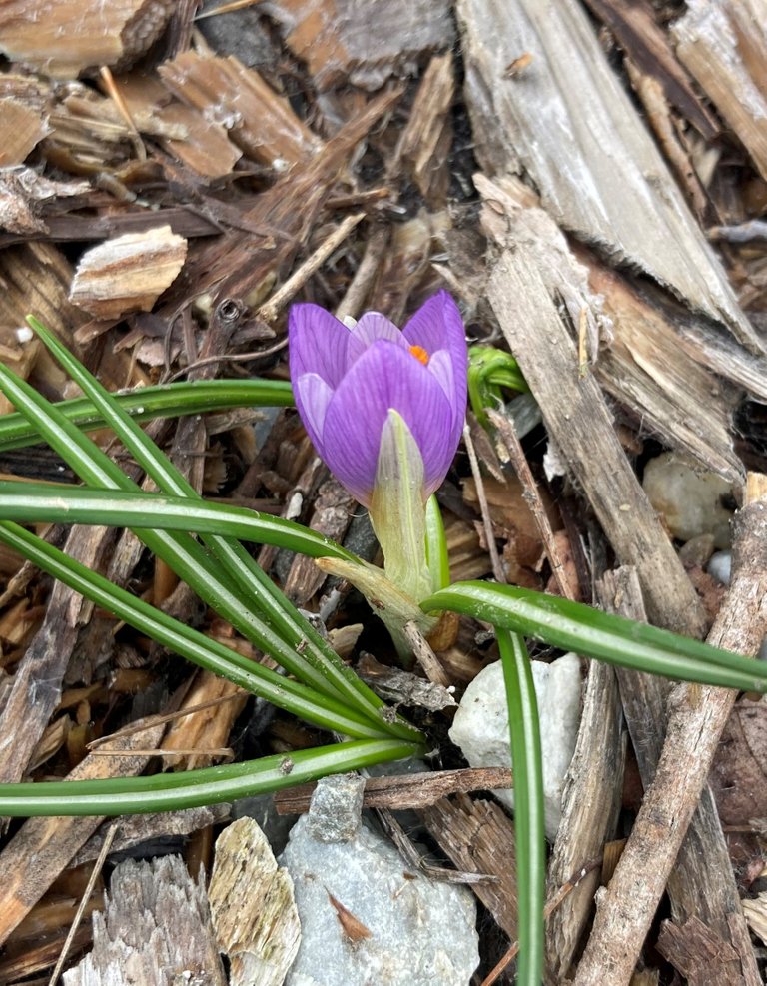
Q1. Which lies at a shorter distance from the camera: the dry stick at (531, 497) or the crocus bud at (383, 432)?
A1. the crocus bud

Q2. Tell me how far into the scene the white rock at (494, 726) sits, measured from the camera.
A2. ~23.0cm

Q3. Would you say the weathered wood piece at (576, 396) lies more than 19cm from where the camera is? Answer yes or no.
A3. yes

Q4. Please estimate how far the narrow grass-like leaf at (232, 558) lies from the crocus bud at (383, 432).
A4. ~3.9cm

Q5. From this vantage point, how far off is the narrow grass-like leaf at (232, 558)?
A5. ~22.6cm

